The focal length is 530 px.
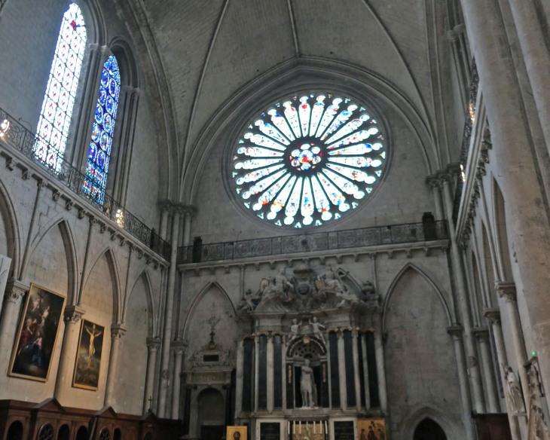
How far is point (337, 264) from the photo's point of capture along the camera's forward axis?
14.2m

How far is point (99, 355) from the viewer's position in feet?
38.6

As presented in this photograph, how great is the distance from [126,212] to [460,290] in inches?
337

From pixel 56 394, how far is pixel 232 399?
15.4 feet

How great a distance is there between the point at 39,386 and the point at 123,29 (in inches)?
385

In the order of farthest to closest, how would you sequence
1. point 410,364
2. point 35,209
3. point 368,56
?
point 368,56, point 410,364, point 35,209

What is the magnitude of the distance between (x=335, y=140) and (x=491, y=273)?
7.50 meters

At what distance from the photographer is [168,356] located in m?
14.1

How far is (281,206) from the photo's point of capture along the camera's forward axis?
638 inches

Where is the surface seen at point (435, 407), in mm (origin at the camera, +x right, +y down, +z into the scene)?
(3746, 4380, 12453)

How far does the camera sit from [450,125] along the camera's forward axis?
1457 centimetres

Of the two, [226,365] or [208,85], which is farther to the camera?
[208,85]

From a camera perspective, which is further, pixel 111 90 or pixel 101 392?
pixel 111 90

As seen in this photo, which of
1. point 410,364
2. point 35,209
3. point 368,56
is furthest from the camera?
point 368,56

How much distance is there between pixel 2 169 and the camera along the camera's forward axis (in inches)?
367

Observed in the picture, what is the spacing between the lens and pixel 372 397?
40.9ft

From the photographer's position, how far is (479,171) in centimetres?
914

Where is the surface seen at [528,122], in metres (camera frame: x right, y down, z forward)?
(2.90, -1.12, 6.09)

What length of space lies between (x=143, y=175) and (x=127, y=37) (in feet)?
12.8

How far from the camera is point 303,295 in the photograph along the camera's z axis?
1377 cm

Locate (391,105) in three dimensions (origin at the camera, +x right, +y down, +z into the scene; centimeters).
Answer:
(357, -352, 1631)

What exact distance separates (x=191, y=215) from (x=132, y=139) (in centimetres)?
305

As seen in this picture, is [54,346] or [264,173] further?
[264,173]
